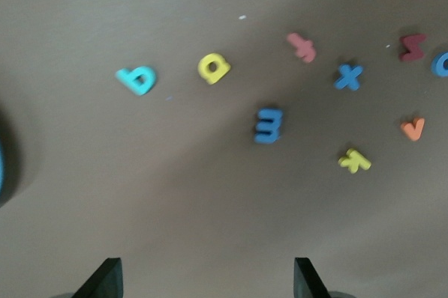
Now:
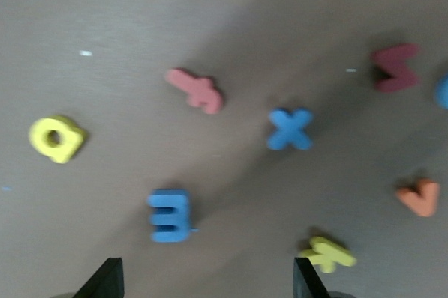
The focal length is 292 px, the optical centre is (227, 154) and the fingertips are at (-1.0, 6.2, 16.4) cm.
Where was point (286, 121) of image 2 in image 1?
[348, 72]
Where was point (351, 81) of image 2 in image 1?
[387, 52]
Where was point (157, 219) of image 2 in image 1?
[261, 127]
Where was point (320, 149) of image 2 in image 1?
[363, 91]
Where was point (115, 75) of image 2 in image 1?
[256, 33]
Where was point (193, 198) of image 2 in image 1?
[284, 115]
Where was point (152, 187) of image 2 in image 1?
[262, 106]
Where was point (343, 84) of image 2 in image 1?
[382, 53]
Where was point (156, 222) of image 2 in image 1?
[260, 128]
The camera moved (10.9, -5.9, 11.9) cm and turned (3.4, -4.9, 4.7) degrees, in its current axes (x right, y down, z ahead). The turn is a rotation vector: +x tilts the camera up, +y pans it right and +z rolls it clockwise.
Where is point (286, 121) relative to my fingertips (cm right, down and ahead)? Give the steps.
Same point in image 1: (348, 72)
Lens distortion: small
Without the rotation = (348, 72) rotated by (-3.4, 4.9, -4.7) degrees = (369, 77)
Shift in x = 369 - 286 = 83 px
Pixels from centre = 369 - 227 = 142 px
Depth = (focal length · move right - pixels from centre · move ahead) / shift = (292 · 10.9 - 142 · 11.9) / 83 = (3182.8 - 1689.8) / 83 = 1493 / 83 = 18.0 cm
Right of the camera = (x - centre x) · depth / focal length = (286 - 227) · 18.0 / 292 = 3.6 cm
Down from the camera = (y - centre y) · depth / focal length = (121 - 154) · 18.0 / 292 = -2.0 cm
Offset = (right, down, depth) - fingertips = (3.6, -2.0, 18.0) - (-1.0, 6.2, 16.4) = (4.6, -8.2, 1.6) cm
Between the fingers? no
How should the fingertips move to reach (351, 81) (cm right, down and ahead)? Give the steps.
Same point in image 1: (387, 52)
Lens distortion: small
Without the rotation = (387, 52) rotated by (-3.4, 4.9, -4.7) degrees = (409, 52)
Shift in x = 409 - 351 = 58 px
Pixels from centre = 409 - 227 = 182 px
Depth = (focal length · move right - pixels from centre · move ahead) / shift = (292 · 10.9 - 182 · 11.9) / 58 = (3182.8 - 2165.8) / 58 = 1017 / 58 = 17.5 cm
Right of the camera = (x - centre x) · depth / focal length = (351 - 227) · 17.5 / 292 = 7.4 cm
Down from the camera = (y - centre y) · depth / focal length = (81 - 154) · 17.5 / 292 = -4.4 cm
Offset = (right, down, depth) - fingertips = (7.4, -4.4, 17.5) - (-1.0, 6.2, 16.4) = (8.4, -10.6, 1.1) cm
Between the fingers? no
